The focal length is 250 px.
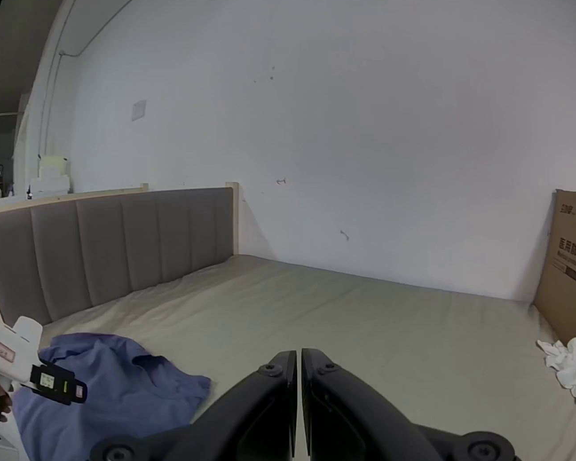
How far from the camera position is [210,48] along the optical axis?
4.361 feet

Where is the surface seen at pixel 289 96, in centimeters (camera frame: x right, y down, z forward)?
(0.1, -66.2, 113.8)

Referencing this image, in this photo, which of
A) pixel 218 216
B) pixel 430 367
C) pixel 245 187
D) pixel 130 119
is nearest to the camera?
pixel 430 367

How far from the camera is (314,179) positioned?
1.148 metres

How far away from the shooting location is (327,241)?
1.161 metres

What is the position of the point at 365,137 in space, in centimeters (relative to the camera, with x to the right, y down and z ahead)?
(32.9, -40.2, 100.5)

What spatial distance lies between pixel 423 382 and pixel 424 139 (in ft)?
2.893

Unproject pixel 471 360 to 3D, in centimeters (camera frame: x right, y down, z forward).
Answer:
(45.8, 32.4, 46.1)

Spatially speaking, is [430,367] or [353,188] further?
[353,188]

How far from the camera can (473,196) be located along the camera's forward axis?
2.702ft

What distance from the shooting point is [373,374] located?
466 millimetres

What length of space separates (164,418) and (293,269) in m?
0.872

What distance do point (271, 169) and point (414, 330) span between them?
0.966m

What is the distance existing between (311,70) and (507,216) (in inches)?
43.04

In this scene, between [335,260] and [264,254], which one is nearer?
[335,260]

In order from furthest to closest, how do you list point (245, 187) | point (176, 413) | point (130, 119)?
point (130, 119) → point (245, 187) → point (176, 413)

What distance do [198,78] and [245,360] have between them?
1.636 metres

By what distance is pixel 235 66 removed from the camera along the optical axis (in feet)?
4.132

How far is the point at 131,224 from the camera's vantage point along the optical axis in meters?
0.795

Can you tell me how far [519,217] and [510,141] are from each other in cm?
31.4

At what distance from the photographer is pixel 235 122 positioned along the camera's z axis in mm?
1309

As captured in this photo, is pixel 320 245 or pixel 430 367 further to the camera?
pixel 320 245

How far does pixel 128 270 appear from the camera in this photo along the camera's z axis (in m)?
0.793
